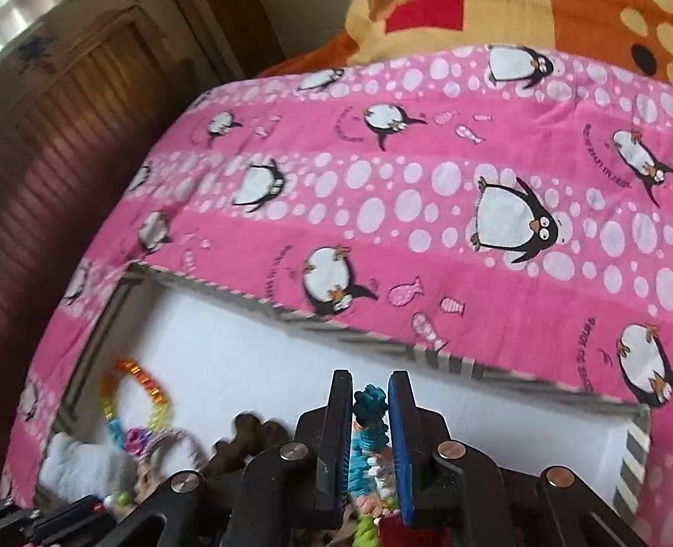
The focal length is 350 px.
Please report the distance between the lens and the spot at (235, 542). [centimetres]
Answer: 4.5 cm
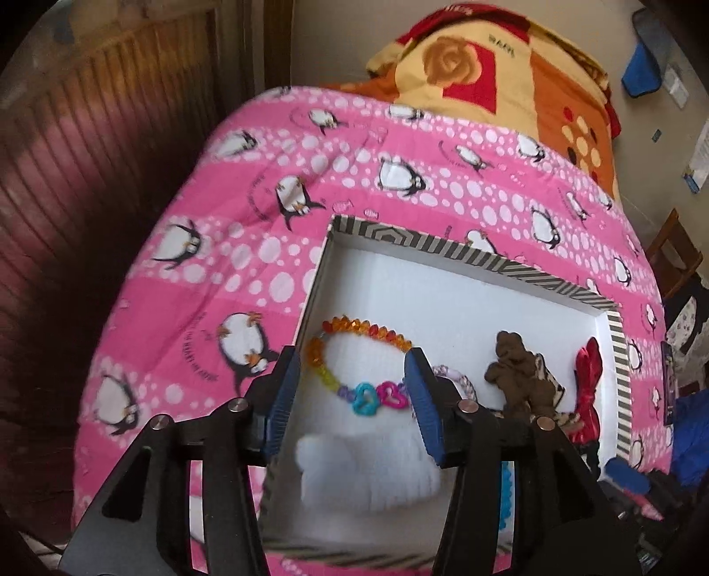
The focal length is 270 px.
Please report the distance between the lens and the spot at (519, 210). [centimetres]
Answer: 27.2 cm
